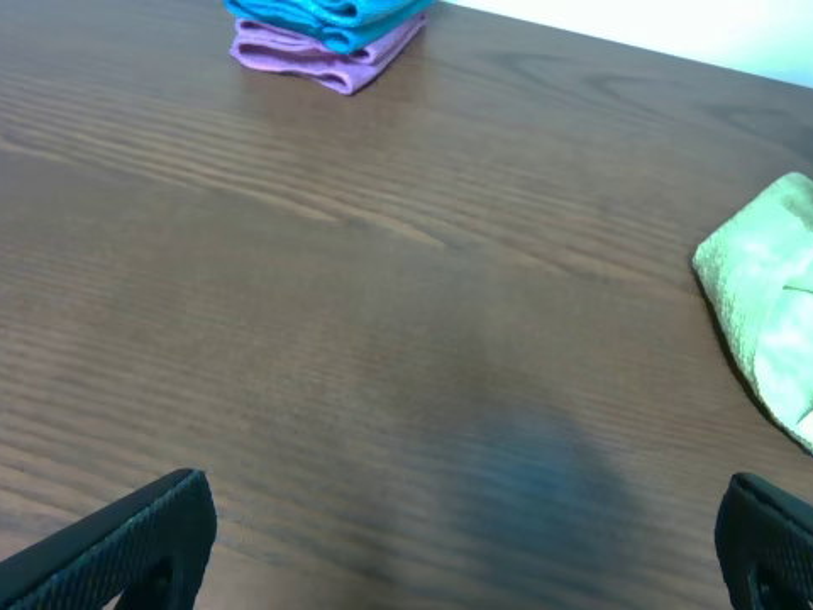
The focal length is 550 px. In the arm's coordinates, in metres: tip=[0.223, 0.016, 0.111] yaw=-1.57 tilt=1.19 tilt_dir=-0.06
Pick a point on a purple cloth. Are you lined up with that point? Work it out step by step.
Purple cloth: pixel (271, 49)
Spot straight below the gripper: below the image
Error right in the image ≈ -0.129 m
Error up in the image ≈ 0.373 m
Image right, in the arm's axes = (cos(yaw), sin(yaw)) = (cos(-1.57), sin(-1.57)) = (0.001, -1.000)
Image up, in the arm's axes = (-sin(yaw), cos(yaw)) = (1.000, 0.001)
Move = error right × image right + error up × image up = -0.129 × (0.001, -1.000) + 0.373 × (1.000, 0.001) = (0.373, 0.129) m
Goal = tip + move = (0.223, 0.016) + (0.373, 0.129) = (0.596, 0.145) m
Length of the move = √(0.373² + 0.129²) = 0.395 m
Lined up (within 0.02 m)? 0.395 ≥ 0.02, so no
